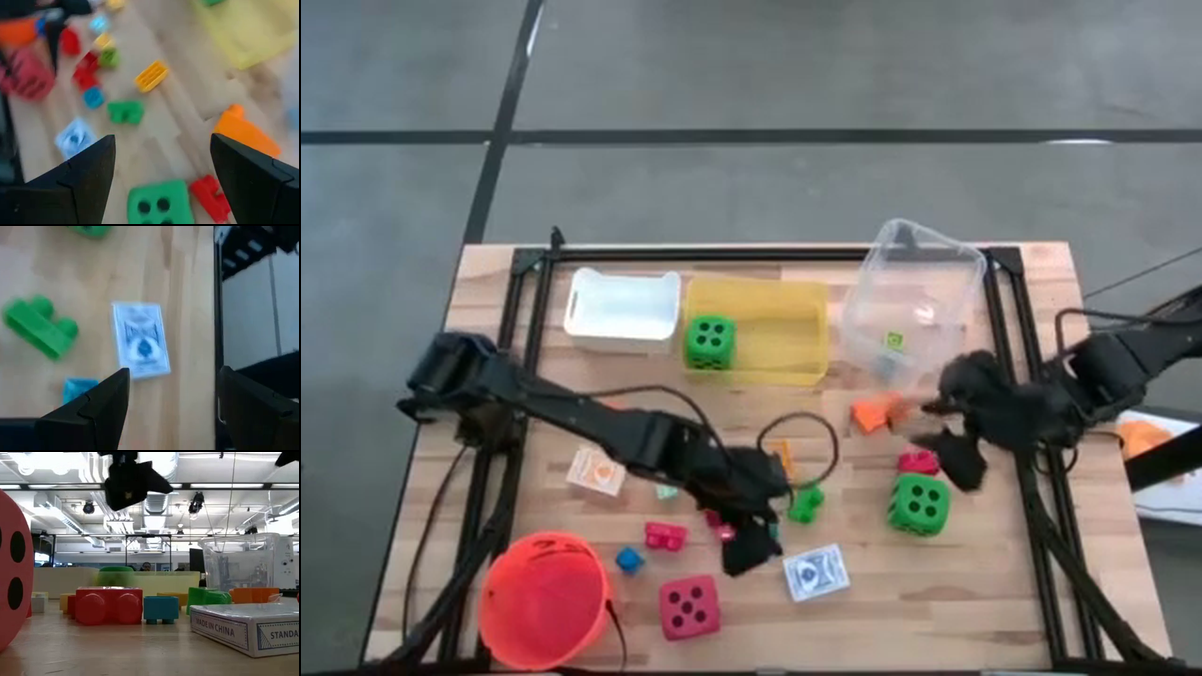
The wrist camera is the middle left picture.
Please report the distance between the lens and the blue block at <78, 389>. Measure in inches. 7.7 in
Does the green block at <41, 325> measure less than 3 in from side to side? Yes
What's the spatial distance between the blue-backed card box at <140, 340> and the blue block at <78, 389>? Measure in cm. 8.9 cm
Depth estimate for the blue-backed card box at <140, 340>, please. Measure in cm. 24.5 cm
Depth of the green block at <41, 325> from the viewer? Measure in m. 0.183 m
